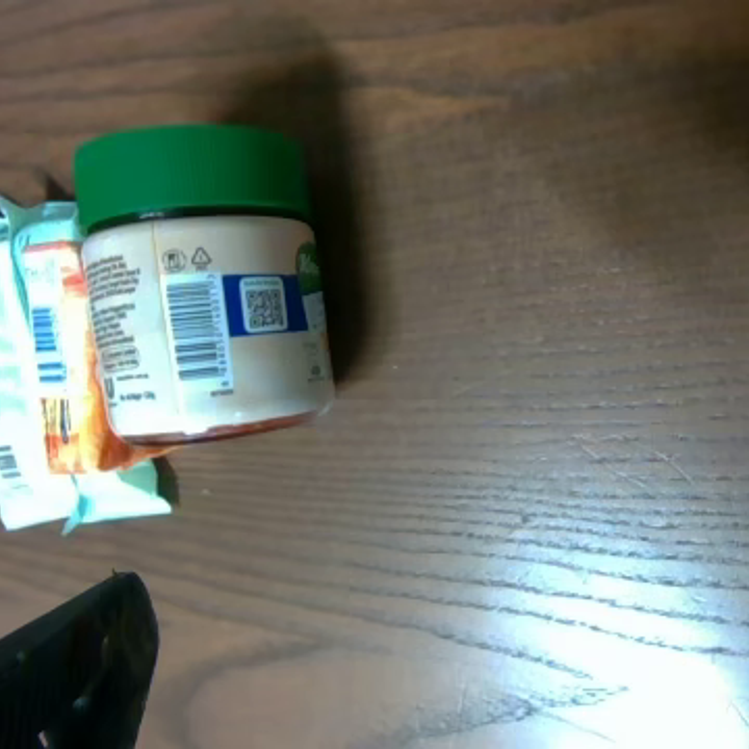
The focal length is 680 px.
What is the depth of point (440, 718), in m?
0.23
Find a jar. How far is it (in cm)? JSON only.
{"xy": [198, 252], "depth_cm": 18.0}
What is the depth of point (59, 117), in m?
0.27
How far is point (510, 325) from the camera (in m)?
0.21
